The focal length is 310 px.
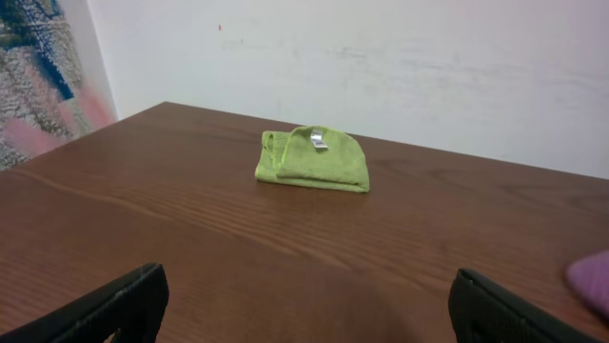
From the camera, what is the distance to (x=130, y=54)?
760mm

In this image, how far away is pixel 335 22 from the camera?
0.583 metres

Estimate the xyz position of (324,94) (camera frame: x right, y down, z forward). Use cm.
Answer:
(3.7, -16.1, 65.1)

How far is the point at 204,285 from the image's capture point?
29.9 cm

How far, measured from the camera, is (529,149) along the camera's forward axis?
57.3 cm

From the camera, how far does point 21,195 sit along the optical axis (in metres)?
0.402

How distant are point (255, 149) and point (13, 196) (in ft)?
1.107

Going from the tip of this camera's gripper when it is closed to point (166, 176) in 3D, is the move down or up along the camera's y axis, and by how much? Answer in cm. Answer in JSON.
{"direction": "up", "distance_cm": 2.6}

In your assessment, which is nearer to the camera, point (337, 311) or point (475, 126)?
point (337, 311)

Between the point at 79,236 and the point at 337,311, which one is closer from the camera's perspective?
the point at 337,311

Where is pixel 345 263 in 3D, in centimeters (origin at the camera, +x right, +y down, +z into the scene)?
(4.1, 9.9, 33.3)

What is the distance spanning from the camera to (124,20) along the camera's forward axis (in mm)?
723

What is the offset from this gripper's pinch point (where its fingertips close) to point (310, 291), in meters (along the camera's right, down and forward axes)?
(0.004, 0.082, 0.205)

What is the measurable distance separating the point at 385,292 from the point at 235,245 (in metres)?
0.168

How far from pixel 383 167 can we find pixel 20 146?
776mm

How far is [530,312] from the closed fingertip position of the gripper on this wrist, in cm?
5.7

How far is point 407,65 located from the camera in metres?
0.578

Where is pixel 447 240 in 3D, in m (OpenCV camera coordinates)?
(0.170, 0.084, 0.373)

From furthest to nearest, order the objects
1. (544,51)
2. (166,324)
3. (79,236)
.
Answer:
1. (544,51)
2. (79,236)
3. (166,324)

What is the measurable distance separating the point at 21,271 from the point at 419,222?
438 mm

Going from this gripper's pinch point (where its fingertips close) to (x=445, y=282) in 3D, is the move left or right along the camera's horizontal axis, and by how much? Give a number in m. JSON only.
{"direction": "right", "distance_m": 0.144}

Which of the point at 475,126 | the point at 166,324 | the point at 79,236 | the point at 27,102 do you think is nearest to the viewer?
the point at 166,324

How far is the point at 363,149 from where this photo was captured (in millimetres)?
580

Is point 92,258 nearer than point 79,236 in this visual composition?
Yes

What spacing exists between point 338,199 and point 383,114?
275mm

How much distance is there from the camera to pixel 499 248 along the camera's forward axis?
0.367 metres

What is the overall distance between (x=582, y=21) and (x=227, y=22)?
0.624 meters
